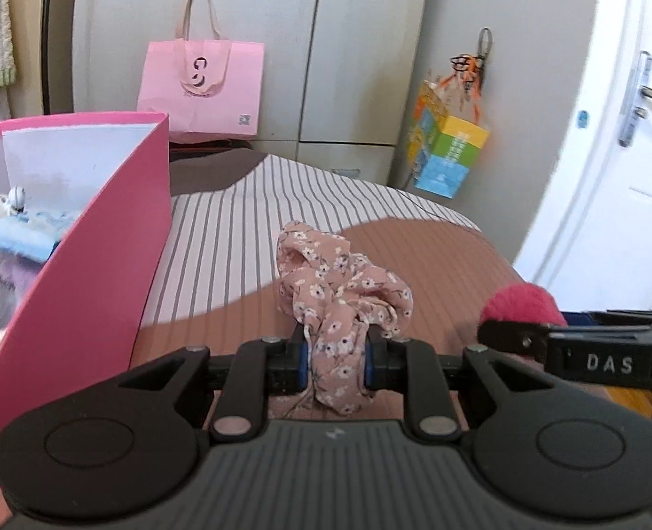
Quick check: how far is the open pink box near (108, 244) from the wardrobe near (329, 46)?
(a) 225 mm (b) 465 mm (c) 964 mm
c
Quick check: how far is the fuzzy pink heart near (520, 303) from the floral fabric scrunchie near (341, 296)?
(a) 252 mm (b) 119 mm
b
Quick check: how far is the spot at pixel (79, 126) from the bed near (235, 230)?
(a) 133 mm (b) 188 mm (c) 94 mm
b
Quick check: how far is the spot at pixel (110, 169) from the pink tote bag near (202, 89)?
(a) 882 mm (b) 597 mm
b
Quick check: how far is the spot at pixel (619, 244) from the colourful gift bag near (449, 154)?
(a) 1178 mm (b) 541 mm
b
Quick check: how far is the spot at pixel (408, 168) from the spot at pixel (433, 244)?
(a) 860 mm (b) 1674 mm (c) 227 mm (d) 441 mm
a
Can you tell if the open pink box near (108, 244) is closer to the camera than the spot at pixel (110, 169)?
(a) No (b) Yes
b
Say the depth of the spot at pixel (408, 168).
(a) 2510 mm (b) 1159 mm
b
